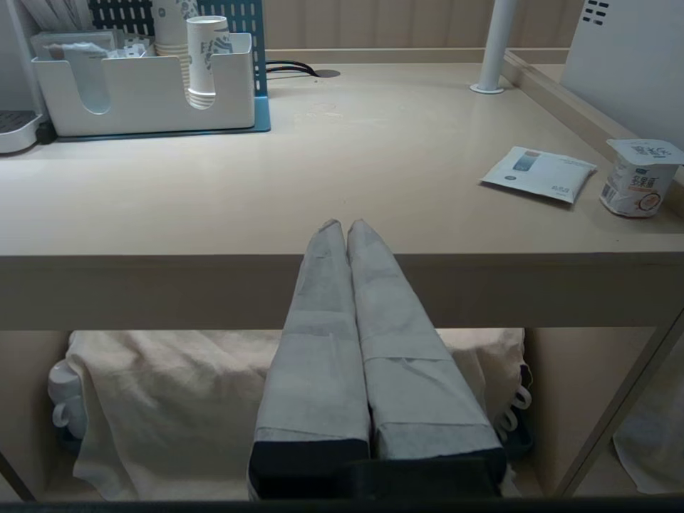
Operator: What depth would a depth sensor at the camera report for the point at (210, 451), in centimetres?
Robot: 72.8
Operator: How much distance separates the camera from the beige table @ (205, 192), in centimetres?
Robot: 49.8
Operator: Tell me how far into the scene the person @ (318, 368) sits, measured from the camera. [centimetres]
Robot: Can't see any person.
